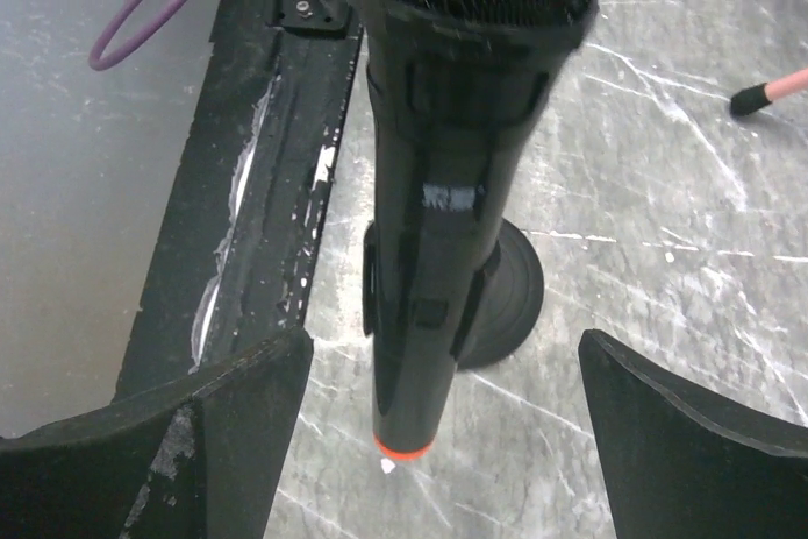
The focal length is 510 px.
Q: I want to know the distance between the gripper fingertips and the black mic. Roughly is fine. Say it as you would aloud.
A: eighty-four millimetres
